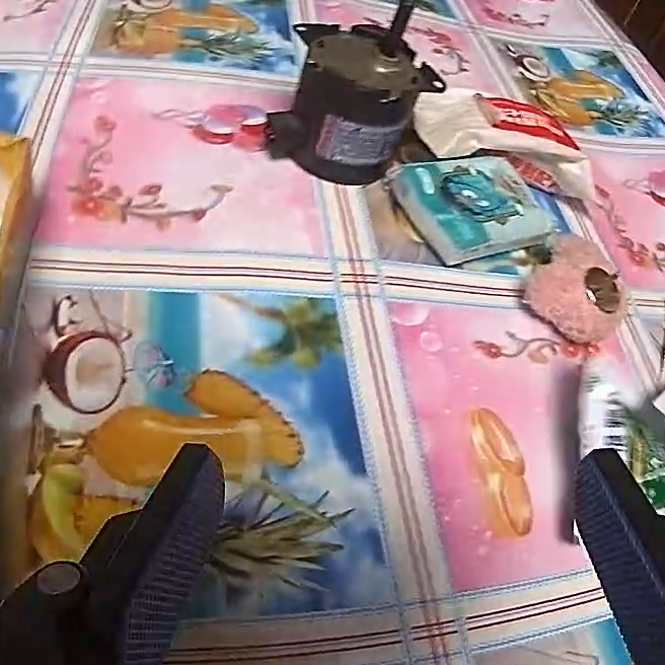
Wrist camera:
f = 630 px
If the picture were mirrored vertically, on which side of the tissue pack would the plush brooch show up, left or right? right
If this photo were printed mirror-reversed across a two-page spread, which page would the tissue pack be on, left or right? left
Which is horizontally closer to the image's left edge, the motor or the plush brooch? the motor
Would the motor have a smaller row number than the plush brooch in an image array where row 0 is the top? yes
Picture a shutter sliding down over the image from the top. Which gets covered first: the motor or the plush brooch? the motor
